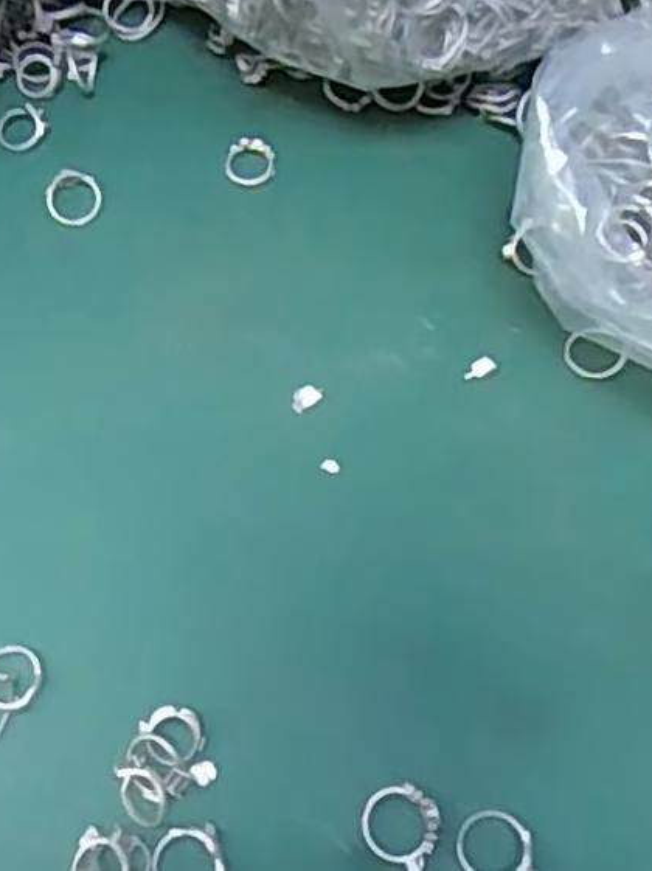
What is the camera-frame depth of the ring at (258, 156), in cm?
41.9
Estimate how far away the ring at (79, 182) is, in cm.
41.1
